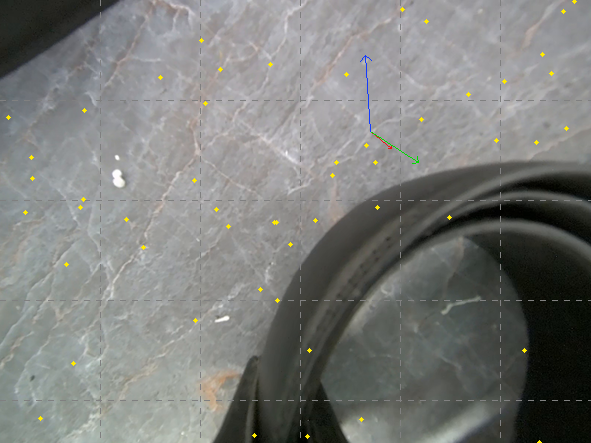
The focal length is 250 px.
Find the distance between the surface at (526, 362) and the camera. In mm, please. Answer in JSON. {"estimate_mm": 98}
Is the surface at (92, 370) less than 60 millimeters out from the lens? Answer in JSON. {"estimate": false}
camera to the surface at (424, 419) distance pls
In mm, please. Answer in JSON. {"estimate_mm": 98}
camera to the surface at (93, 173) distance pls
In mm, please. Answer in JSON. {"estimate_mm": 90}
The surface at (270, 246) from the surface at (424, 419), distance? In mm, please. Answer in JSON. {"estimate_mm": 85}
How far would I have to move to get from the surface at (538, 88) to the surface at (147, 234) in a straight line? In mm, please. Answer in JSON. {"estimate_mm": 151}
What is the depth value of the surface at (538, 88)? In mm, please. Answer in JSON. {"estimate_mm": 95}
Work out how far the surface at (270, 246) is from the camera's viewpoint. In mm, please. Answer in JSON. {"estimate_mm": 94}
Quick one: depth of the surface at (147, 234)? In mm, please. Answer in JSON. {"estimate_mm": 92}
